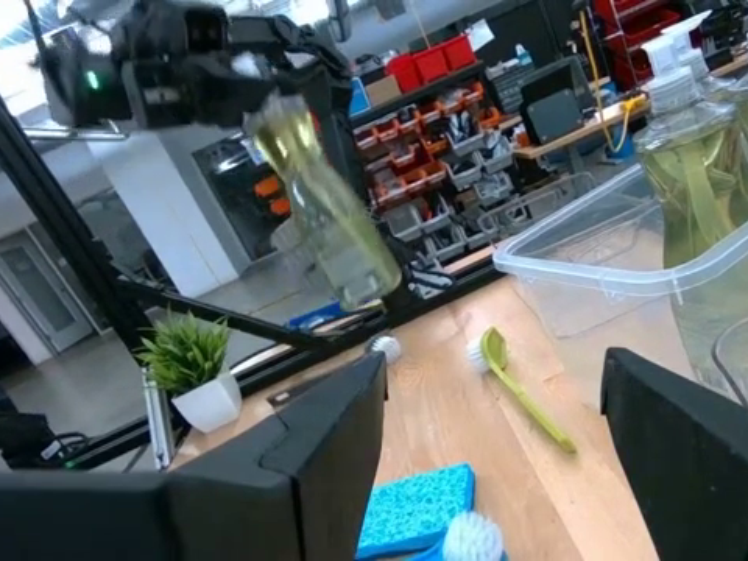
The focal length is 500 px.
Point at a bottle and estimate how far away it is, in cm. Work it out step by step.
Location: (340, 236)
Edge pixels: (265, 104), (376, 298)
Span in the image = √((376 - 265)² + (298 - 104)²) = 224 px
Real span ≈ 19.9 cm
Distance = focal length · real span / span in the image = 500 · 19.9 / 224 = 44.4 cm
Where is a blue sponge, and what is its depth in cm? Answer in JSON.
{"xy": [413, 507], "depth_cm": 37.3}
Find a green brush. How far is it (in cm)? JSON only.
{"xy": [486, 349], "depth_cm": 51.5}
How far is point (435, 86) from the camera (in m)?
2.248
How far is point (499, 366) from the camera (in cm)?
50.7
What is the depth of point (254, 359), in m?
0.839
